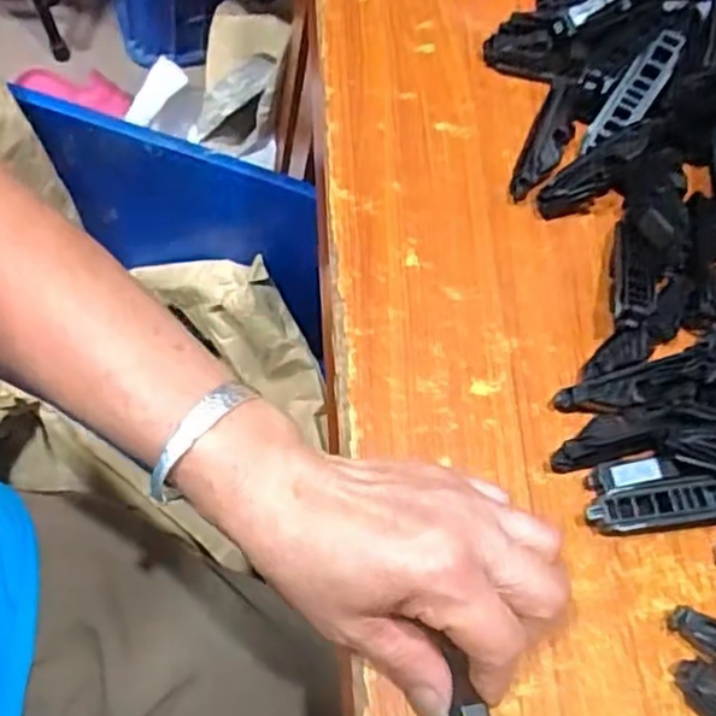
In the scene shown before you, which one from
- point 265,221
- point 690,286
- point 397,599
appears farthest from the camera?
point 265,221

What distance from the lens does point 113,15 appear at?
1.249 metres

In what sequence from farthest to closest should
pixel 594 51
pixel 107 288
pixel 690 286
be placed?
pixel 594 51 → pixel 690 286 → pixel 107 288

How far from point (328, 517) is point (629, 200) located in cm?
28.2

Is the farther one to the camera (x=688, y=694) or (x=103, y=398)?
(x=688, y=694)

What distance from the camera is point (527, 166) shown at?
45.8cm

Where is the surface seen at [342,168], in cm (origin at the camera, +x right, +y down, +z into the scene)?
(-1.0, -9.9, 44.3)

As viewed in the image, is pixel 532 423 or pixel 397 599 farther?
pixel 532 423

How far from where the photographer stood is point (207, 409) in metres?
0.302

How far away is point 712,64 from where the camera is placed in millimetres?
470

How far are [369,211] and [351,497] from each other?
0.615 ft

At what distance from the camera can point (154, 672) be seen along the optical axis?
0.385 metres

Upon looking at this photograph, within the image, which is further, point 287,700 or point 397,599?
point 287,700

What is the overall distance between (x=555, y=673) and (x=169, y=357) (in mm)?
215

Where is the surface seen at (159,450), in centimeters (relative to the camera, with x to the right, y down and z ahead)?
(-7.8, 3.7, 29.6)

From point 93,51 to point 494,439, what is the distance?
3.751 ft

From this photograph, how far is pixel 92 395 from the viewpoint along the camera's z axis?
297mm

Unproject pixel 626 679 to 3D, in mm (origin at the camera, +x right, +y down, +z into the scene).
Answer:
(118, 144, 343)

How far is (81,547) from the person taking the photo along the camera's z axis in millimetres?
419

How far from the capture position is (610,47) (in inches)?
19.10

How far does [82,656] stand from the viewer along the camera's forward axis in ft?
1.237

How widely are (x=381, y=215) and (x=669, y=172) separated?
0.168 metres

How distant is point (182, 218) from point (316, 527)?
0.652 m
